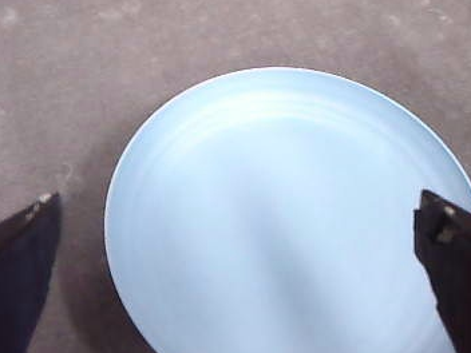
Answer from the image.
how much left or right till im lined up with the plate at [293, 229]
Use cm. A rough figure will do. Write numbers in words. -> Three centimetres to the right
